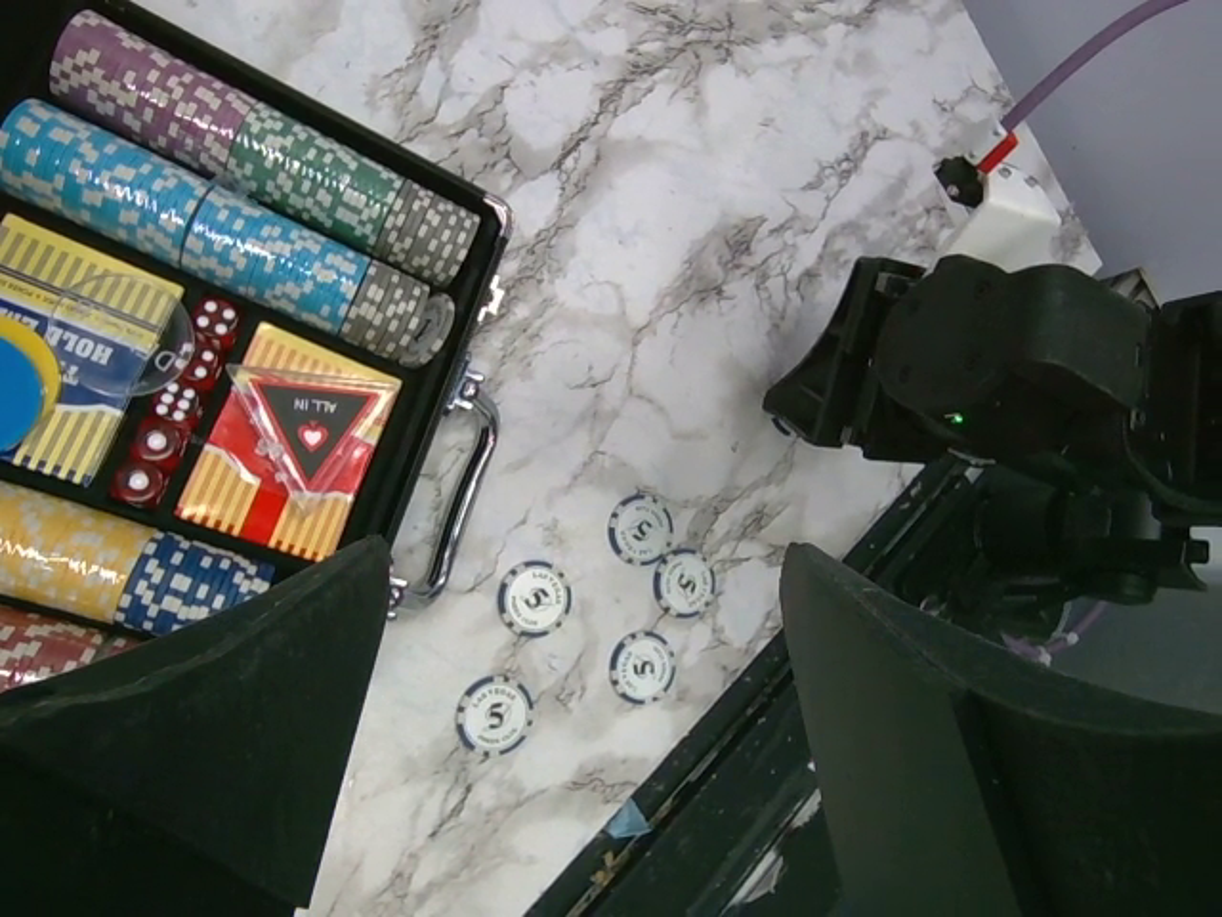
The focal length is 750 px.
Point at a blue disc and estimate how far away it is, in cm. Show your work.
Pixel: (23, 383)
Opposite edges: (21, 352), (21, 440)
Span in the image = 440 − 352 = 88 px
Real span ≈ 3.4 cm
Depth = focal length × real span ÷ span in the image = 750 × 3.4 ÷ 88 = 29.0 cm
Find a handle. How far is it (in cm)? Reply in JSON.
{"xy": [468, 396], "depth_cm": 36.2}
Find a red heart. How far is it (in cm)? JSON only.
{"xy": [312, 434], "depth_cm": 32.3}
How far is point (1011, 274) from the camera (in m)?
0.255
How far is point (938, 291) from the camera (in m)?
0.278
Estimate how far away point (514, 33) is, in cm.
42.3
